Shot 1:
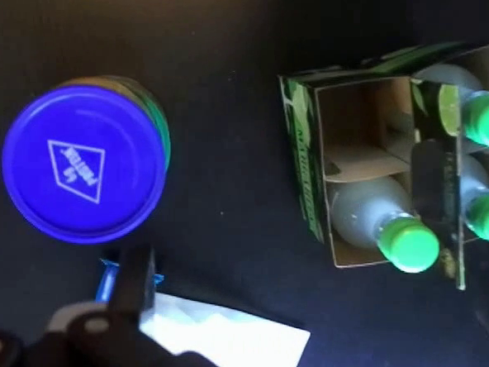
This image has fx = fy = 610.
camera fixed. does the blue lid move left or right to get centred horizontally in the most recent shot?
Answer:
right
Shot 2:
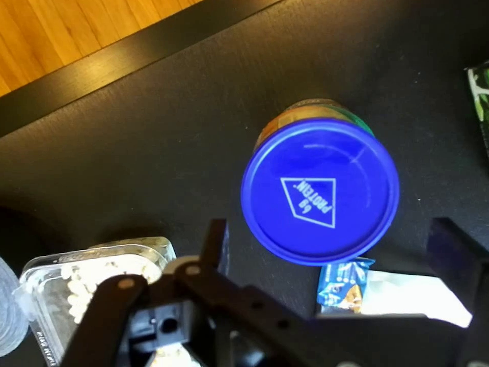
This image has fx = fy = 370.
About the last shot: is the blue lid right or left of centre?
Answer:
right
